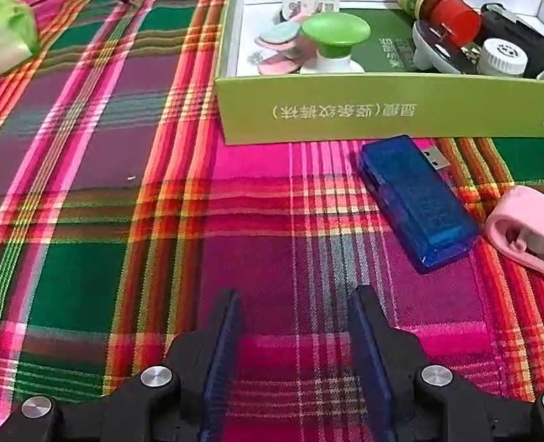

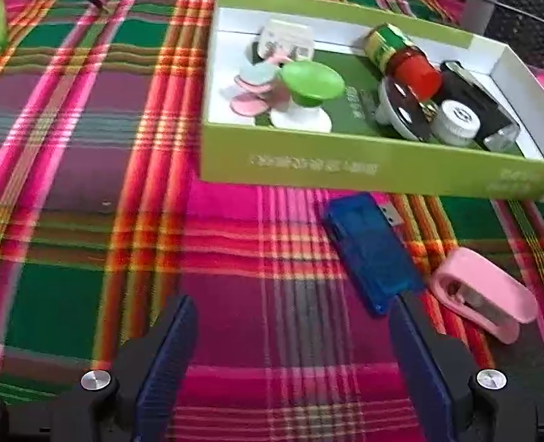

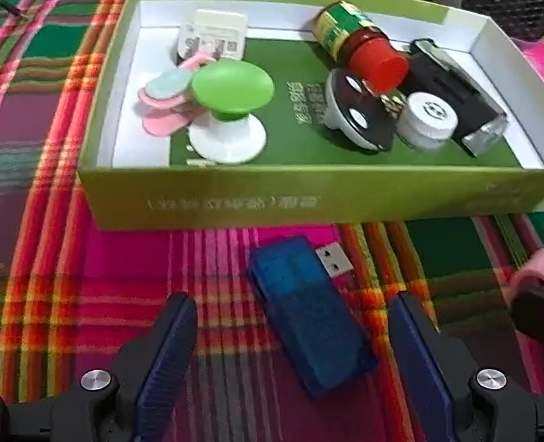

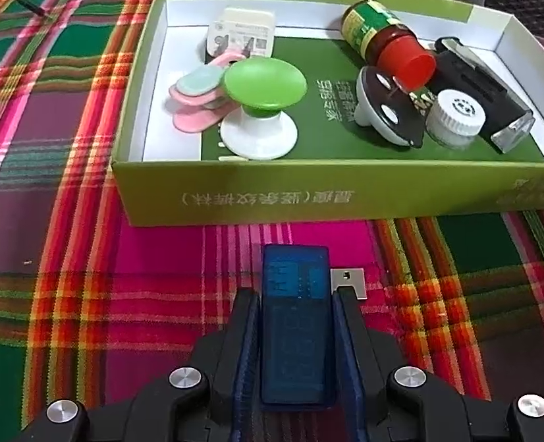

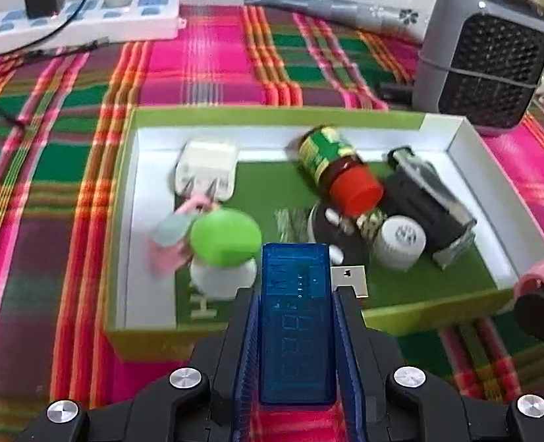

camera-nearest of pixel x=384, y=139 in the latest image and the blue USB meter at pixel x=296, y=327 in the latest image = the blue USB meter at pixel x=296, y=327 in the latest image
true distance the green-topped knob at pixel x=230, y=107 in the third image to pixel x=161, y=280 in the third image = 6.7 cm
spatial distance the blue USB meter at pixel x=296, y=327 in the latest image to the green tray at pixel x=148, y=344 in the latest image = 7.3 cm
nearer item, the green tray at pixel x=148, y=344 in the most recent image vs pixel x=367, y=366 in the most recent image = pixel x=367, y=366 in the most recent image
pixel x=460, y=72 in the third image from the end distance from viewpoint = 19.8 cm
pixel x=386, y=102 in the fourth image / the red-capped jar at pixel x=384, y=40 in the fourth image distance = 4.7 cm
